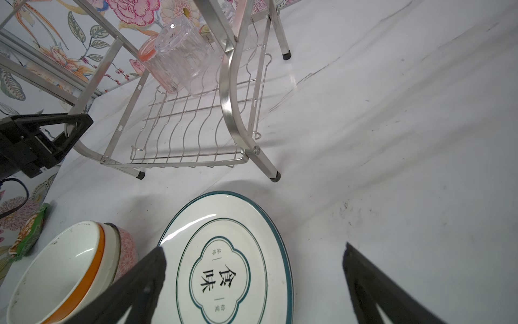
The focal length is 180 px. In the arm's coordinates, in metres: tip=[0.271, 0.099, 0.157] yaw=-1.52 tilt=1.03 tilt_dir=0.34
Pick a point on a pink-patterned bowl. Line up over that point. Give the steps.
Pink-patterned bowl: at (127, 246)
Going straight down, the gripper lands at: (302, 257)
Gap right in the picture ≈ -0.255 m
Gap up in the picture ≈ 0.015 m
Picture right, in the arm's axes = (cos(yaw), sin(yaw)) = (cos(-1.52), sin(-1.52)) = (0.051, -0.999)
Picture up, in the arm's axes = (-sin(yaw), cos(yaw)) = (0.999, 0.051)
Move = gap right · picture right + gap up · picture up = -0.255 · (0.051, -0.999) + 0.015 · (0.999, 0.051) = (0.002, 0.256) m
Goal = tip + move = (0.271, 0.099) + (0.002, 0.256) = (0.273, 0.355) m
Length of the move = √(0.002² + 0.256²) = 0.256 m
Lined up already (within 0.02 m)? 0.256 ≥ 0.02, so no
